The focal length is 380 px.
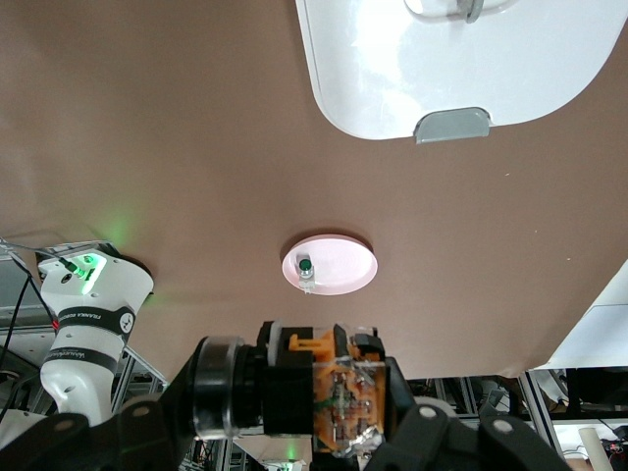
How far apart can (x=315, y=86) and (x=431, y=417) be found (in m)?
0.276

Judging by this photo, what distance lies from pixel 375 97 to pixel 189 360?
0.861 ft

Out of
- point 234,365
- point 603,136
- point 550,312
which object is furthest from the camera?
point 550,312

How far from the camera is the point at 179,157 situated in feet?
1.810

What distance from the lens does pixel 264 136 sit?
52.4 centimetres

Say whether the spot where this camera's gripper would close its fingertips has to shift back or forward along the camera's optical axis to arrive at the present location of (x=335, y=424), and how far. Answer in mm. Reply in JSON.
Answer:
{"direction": "back", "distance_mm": 44}

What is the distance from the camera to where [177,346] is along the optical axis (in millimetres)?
1031

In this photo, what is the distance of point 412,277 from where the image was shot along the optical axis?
77.3 centimetres

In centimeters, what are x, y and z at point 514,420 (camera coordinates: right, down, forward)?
(5.5, 5.0, 10.4)

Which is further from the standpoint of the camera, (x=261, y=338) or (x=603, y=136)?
(x=603, y=136)

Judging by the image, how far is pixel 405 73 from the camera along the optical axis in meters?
0.301

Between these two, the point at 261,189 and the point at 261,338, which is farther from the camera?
the point at 261,189

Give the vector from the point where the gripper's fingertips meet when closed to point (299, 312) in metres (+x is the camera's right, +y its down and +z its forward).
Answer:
(-0.030, 0.107, 0.720)

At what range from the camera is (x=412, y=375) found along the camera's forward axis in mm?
1172

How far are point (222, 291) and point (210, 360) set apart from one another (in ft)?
2.352

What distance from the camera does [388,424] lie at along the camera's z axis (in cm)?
13.0

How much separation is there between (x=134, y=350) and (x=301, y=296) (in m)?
0.554

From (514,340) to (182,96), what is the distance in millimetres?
962

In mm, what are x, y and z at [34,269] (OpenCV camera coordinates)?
(-570, 60, 761)

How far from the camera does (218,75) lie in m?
0.458

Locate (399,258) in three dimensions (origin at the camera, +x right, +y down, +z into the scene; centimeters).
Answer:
(15.8, 3.6, 72.8)

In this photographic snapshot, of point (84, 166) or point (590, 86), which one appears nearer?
point (590, 86)

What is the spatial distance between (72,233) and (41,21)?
377 mm

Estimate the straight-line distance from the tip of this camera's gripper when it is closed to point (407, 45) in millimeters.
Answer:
254

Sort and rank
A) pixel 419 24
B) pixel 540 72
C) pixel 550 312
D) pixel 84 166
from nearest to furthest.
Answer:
pixel 419 24
pixel 540 72
pixel 84 166
pixel 550 312

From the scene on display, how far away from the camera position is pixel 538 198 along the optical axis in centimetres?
60.6

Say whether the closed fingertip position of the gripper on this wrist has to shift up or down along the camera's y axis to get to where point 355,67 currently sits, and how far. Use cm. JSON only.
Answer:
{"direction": "up", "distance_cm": 19.9}
